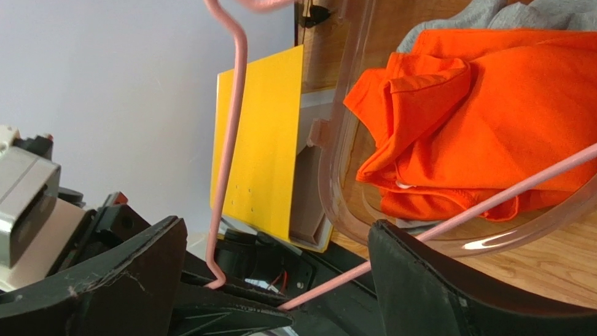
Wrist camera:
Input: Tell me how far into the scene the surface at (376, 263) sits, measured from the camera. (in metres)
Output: 0.127 metres.
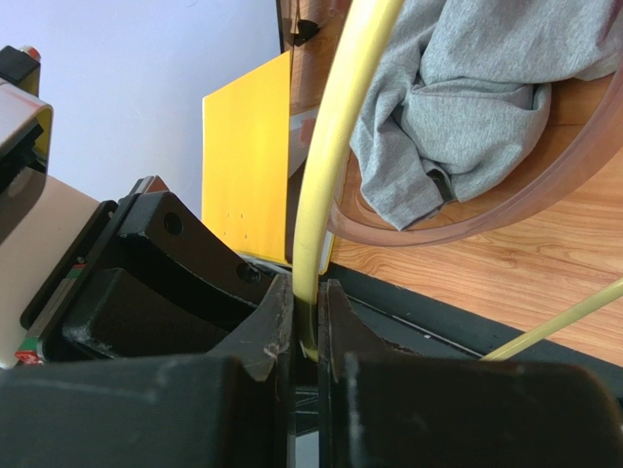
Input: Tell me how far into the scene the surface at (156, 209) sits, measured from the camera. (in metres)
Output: 0.132 metres.
